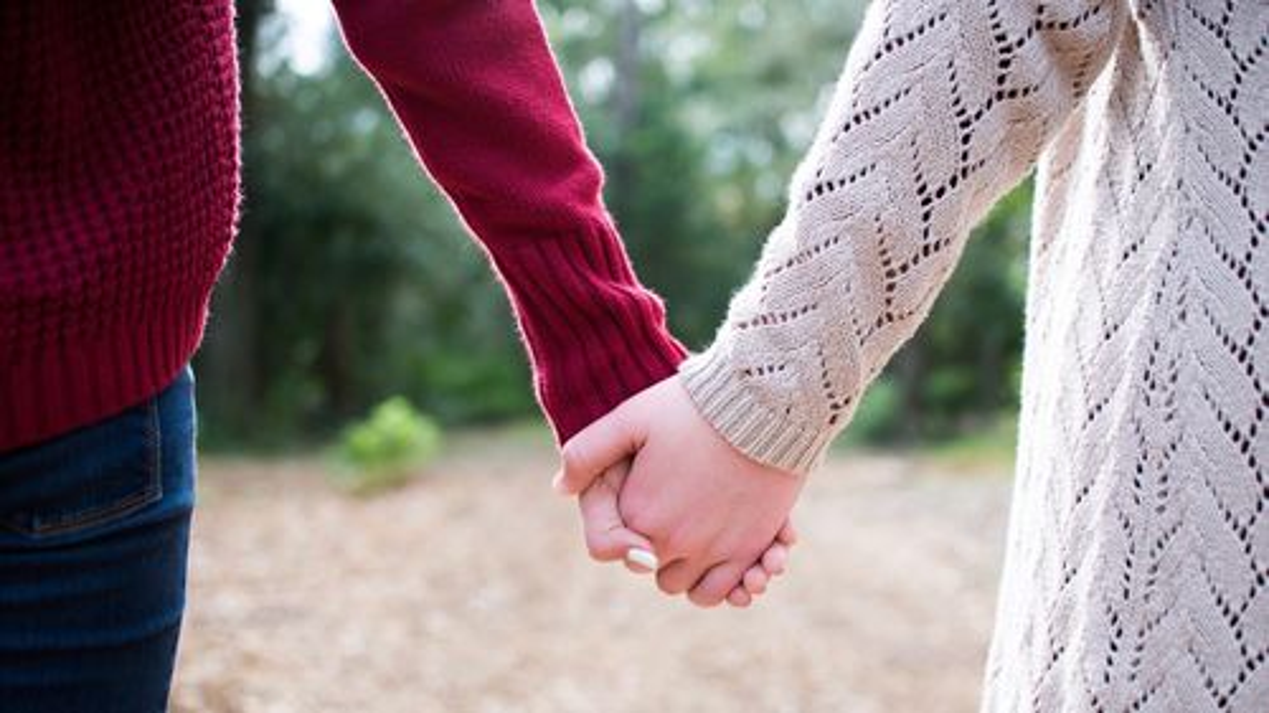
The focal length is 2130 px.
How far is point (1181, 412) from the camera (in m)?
0.961
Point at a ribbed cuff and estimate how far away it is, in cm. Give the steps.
Position in the image: (585, 323)
Edges: (549, 237), (618, 404)
Apparent size = √((618 − 549)² + (404 − 237)²) = 181 px
Real size ≈ 9.9 cm
Depth = focal length × real size ÷ apparent size = 2130 × 9.9 ÷ 181 = 116.5 cm
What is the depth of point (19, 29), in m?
0.933
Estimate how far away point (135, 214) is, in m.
0.960
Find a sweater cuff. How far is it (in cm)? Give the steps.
Position in the image: (749, 414)
Edges: (683, 364), (815, 465)
Apparent size = √((815 − 683)² + (465 − 364)²) = 166 px
Real size ≈ 8.5 cm
Depth = focal length × real size ÷ apparent size = 2130 × 8.5 ÷ 166 = 109.1 cm
